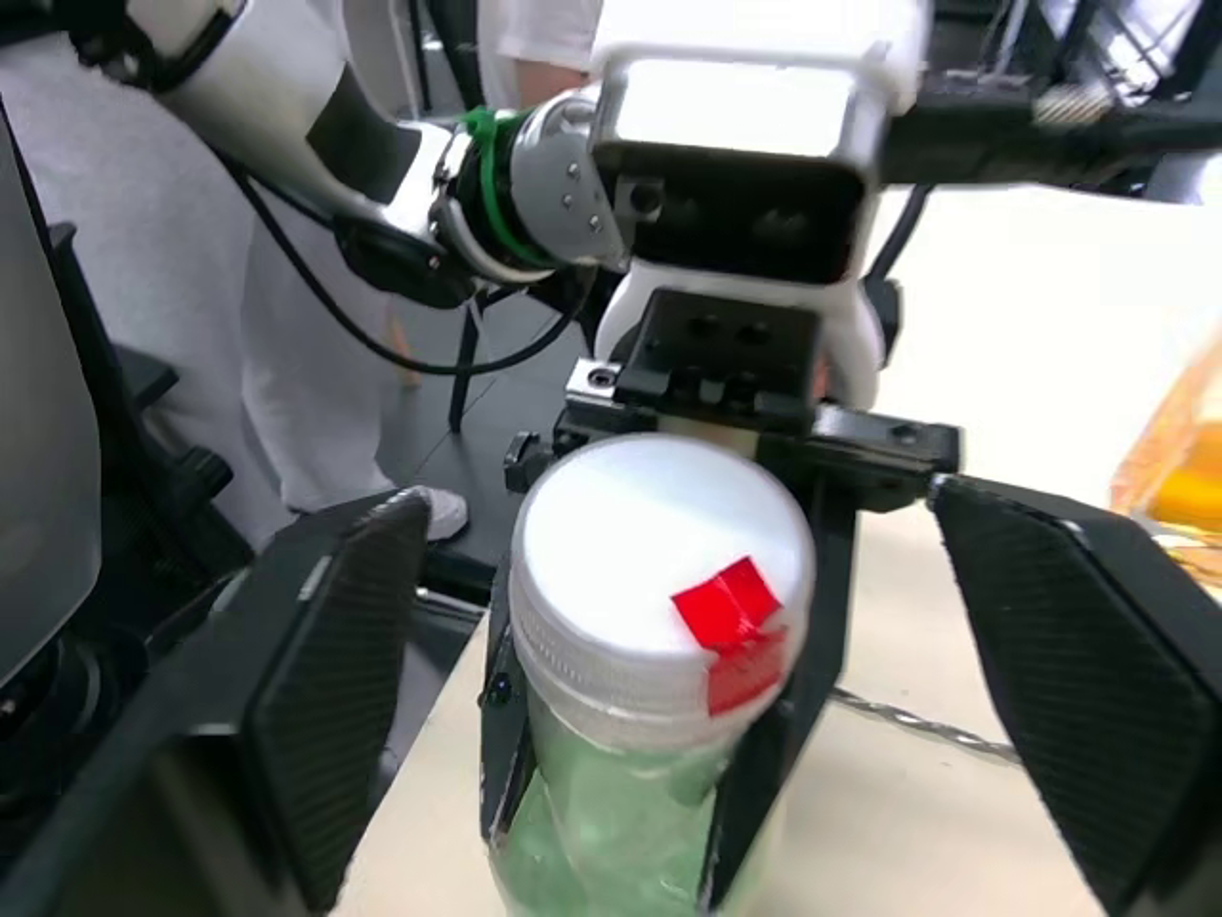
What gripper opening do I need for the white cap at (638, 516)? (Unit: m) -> 0.038
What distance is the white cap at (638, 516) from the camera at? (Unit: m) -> 0.099
